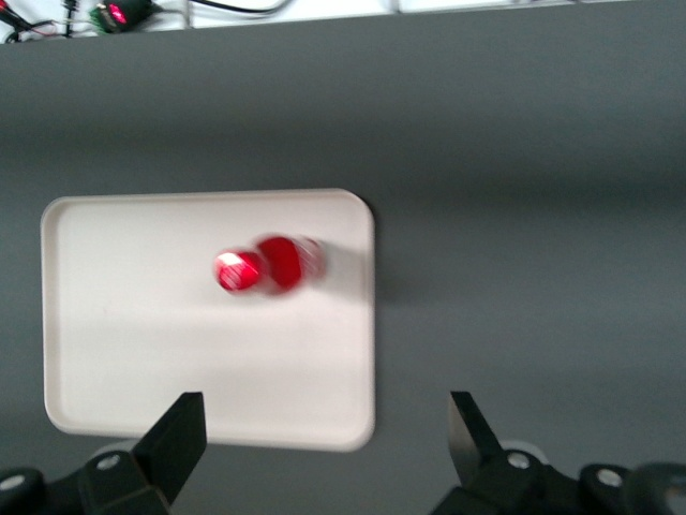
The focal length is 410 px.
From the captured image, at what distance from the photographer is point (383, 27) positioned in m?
0.419

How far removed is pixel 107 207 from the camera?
45.6 cm

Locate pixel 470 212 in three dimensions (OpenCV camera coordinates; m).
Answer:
(0.122, -0.045, 0.412)

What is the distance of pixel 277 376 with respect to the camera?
0.436m

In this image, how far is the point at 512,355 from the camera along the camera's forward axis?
410mm

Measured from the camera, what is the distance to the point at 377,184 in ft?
1.382

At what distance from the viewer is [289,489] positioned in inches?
17.24

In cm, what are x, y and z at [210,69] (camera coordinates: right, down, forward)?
(-14.7, -20.3, 44.0)

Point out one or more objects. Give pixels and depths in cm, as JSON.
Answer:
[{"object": "bottle", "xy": [269, 266], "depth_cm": 27.8}, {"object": "tray", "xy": [129, 322], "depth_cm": 45.5}]

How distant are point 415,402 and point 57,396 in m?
0.403

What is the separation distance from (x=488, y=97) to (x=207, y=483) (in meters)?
0.503

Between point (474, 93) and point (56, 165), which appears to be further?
point (56, 165)

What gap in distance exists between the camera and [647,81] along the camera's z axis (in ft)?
1.285

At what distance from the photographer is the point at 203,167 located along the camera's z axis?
442 mm

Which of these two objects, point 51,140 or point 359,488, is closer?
point 359,488

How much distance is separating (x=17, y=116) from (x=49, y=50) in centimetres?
8.3

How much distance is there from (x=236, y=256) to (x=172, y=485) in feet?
0.508
